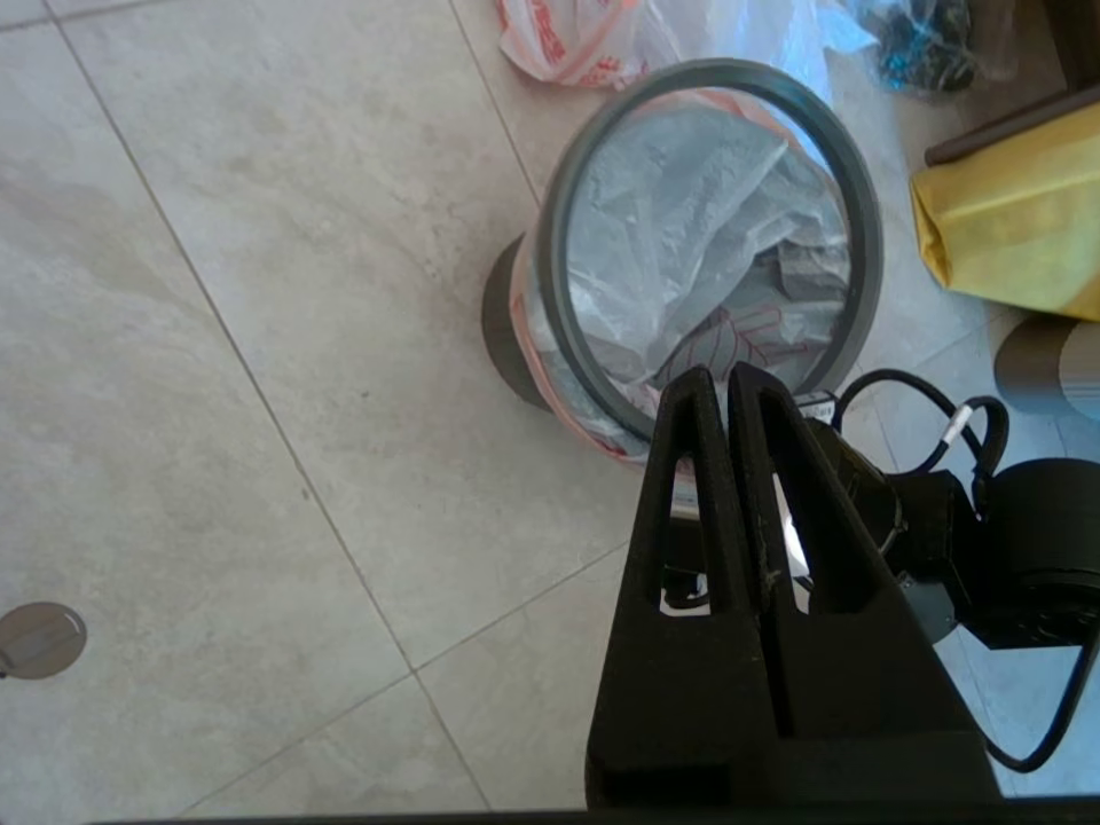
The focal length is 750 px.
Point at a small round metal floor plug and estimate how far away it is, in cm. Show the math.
Location: (36, 639)
Opposite edges: (37, 603), (37, 678)
Apparent size = 678 - 603 = 75 px
Real size ≈ 6.0 cm
Depth = focal length * real size / apparent size = 750 * 6.0 / 75 = 60.0 cm
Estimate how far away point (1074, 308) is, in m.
0.889
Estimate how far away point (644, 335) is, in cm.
52.9
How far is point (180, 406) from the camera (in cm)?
62.3
